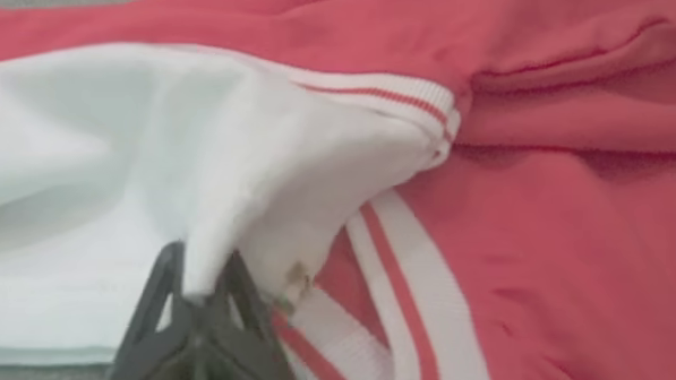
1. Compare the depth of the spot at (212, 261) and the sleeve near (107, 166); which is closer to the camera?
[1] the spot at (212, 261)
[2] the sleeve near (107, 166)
[1] the spot at (212, 261)
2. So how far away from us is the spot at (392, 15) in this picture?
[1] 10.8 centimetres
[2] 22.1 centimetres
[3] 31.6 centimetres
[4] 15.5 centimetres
[4] 15.5 centimetres
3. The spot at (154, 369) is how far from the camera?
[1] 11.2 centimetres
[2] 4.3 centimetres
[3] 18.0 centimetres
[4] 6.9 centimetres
[4] 6.9 centimetres
